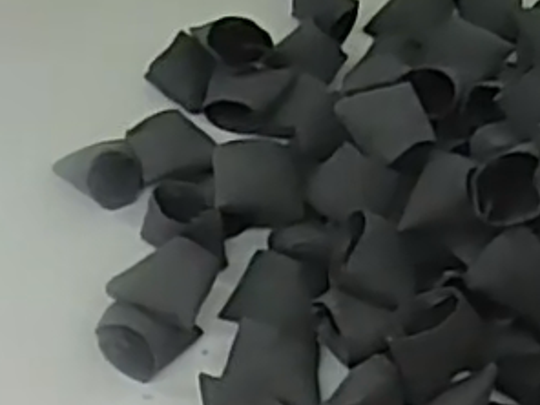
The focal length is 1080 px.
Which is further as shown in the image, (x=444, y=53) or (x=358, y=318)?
(x=444, y=53)

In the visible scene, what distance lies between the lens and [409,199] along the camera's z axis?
48.0 cm

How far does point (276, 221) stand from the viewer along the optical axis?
1.645ft

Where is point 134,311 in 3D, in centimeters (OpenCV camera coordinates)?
(-5.9, 4.7, 46.9)

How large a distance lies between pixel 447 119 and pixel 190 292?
5.68 inches

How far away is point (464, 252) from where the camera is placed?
0.47 metres

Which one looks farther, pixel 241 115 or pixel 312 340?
pixel 241 115

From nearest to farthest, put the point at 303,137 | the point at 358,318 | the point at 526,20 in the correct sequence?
the point at 358,318
the point at 303,137
the point at 526,20

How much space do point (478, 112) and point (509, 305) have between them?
0.10 m

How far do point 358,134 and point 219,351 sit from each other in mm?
115

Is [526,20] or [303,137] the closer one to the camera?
[303,137]

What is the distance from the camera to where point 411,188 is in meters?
0.48

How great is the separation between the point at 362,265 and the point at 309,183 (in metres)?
0.06

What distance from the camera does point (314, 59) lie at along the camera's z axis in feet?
1.86

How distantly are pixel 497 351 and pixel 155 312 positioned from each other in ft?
0.49

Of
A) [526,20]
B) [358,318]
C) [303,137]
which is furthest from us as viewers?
[526,20]

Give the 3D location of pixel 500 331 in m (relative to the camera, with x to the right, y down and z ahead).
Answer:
(0.100, 0.056, 0.479)

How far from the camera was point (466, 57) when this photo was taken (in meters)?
0.54

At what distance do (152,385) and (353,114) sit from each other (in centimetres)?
15.0

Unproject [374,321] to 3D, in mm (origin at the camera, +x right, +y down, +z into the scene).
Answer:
(44, 50, 459)

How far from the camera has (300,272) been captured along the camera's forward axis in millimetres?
481

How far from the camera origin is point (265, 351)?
460mm

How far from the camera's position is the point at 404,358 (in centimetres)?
44.9
